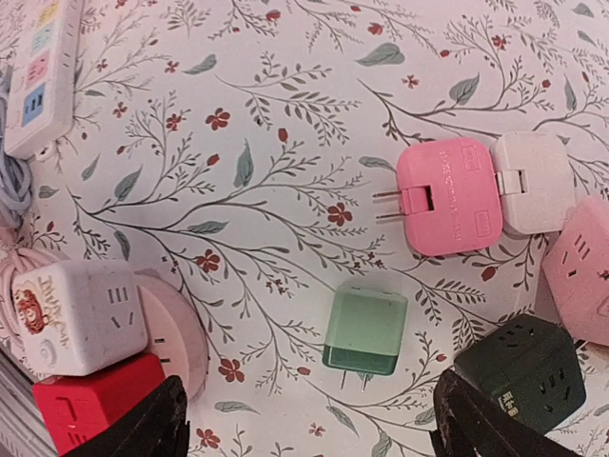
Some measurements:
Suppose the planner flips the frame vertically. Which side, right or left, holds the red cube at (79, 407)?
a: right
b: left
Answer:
b
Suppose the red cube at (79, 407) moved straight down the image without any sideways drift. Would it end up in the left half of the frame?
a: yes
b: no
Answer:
a
